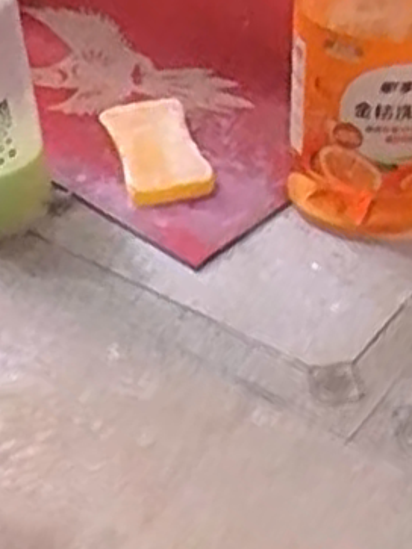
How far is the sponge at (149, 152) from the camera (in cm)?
70.3
